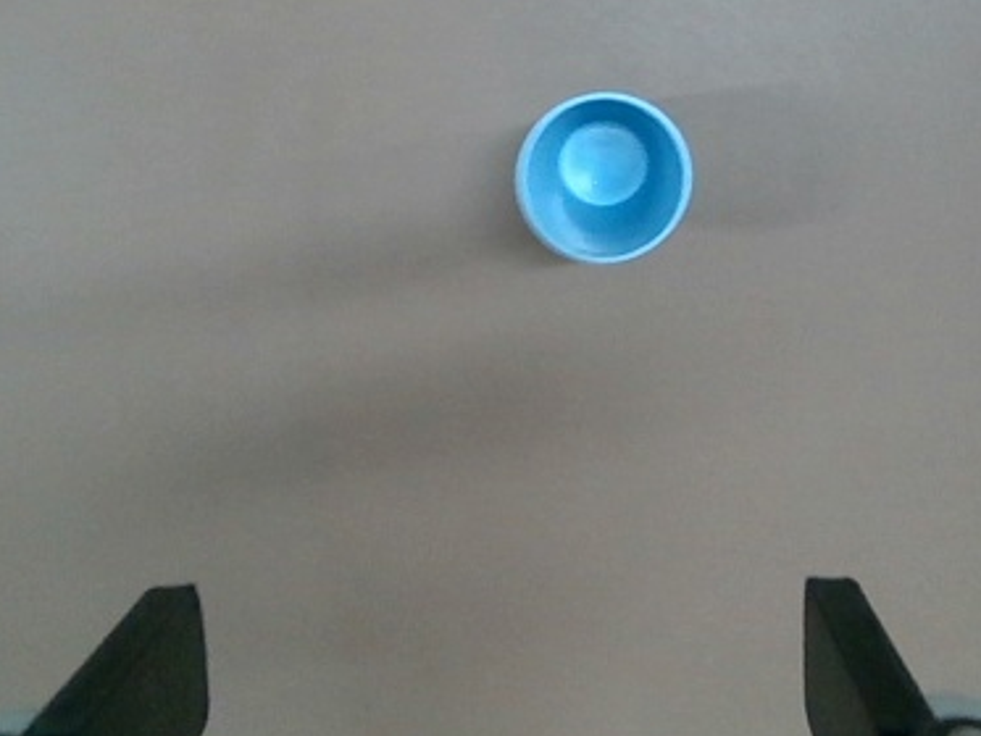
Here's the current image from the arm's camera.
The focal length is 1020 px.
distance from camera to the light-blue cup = 0.57 m.
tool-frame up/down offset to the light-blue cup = 0.04 m up.
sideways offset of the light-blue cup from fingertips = 0.03 m right.
